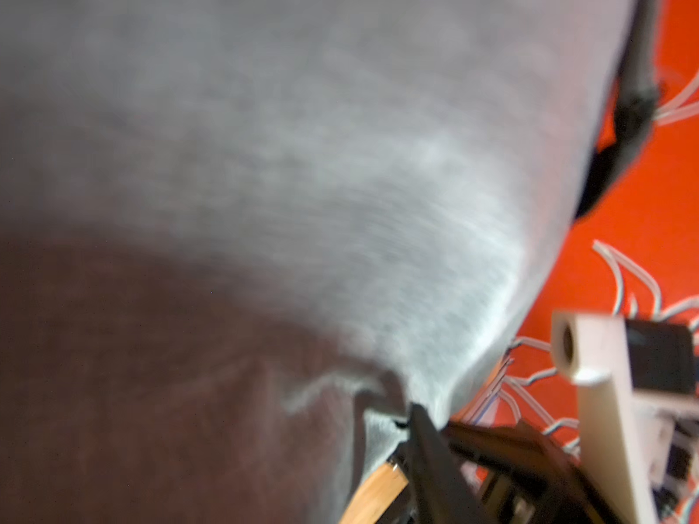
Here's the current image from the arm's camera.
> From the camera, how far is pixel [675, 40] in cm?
around 36.8cm
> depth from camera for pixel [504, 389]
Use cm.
around 53.3cm
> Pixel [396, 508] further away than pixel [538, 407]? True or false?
false
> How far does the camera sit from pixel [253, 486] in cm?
around 6.7cm
